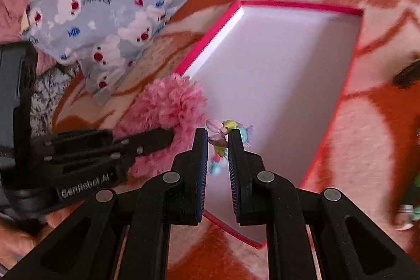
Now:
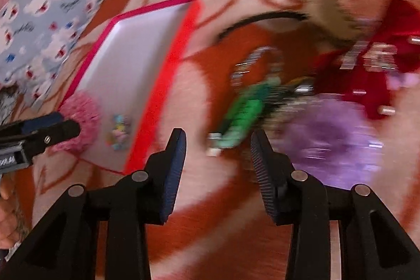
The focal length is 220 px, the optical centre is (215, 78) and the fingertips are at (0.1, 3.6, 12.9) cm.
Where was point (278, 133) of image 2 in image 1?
out of view
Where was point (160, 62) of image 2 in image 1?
[316, 83]
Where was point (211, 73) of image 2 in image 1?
[393, 121]
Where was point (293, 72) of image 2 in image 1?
out of view
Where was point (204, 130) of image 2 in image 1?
[389, 196]
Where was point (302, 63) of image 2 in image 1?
out of view
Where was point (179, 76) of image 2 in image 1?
[353, 117]
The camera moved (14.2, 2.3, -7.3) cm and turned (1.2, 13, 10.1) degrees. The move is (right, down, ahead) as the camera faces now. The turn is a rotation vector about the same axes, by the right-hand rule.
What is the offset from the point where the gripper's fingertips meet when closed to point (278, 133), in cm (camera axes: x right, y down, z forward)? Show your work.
Same point in image 1: out of view, so can't triangulate
Depth by eye ≈ 18.9 cm
Right of the camera ≈ 5.8 cm
Down from the camera ≈ 4.9 cm
From the fingertips = (right, down, depth) - fingertips = (5.8, 4.9, 18.9) - (0.1, 3.6, 12.9) = (5.7, 1.3, 6.0) cm
Between the fingers? no
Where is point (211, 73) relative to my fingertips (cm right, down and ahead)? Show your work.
Same point in image 1: (393, 121)
Lens distortion: too large to triangulate
Depth by eye ≈ 26.6 cm
Right of the camera = (x - centre x) × depth / focal length = (211 - 215) × 26.6 / 220 = -0.5 cm
Down from the camera = (y - centre y) × depth / focal length = (73 - 78) × 26.6 / 220 = -0.6 cm
From the fingertips = (right, down, depth) - fingertips = (-0.5, -0.6, 26.6) - (0.1, 3.6, 12.9) = (-0.6, -4.2, 13.7) cm
Between the fingers? no
